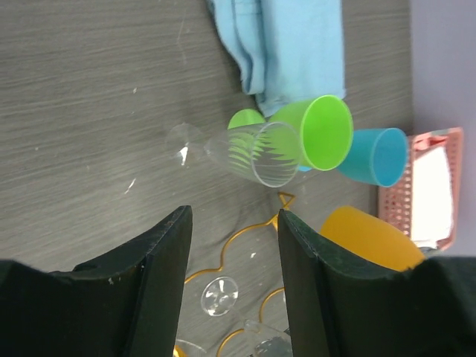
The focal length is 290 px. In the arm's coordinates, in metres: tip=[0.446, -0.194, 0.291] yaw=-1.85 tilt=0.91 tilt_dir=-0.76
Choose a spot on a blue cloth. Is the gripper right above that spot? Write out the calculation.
Blue cloth: pixel (285, 44)
Going straight down, the gripper lands at: (130, 172)
Gap right in the picture ≈ 0.205 m
Gap up in the picture ≈ 0.182 m
Picture right, in the arm's axes = (cos(yaw), sin(yaw)) = (cos(-1.85), sin(-1.85)) = (-0.276, -0.961)
Picture up, in the arm's axes = (-sin(yaw), cos(yaw)) = (0.961, -0.276)
Move = gap right × picture right + gap up × picture up = 0.205 × (-0.276, -0.961) + 0.182 × (0.961, -0.276) = (0.118, -0.247) m
Goal = tip + move = (0.446, -0.194) + (0.118, -0.247) = (0.564, -0.441) m
Distance to move = √(0.118² + (-0.247)²) = 0.274 m
Lined up (within 0.02 m)? 0.274 ≥ 0.02, so no
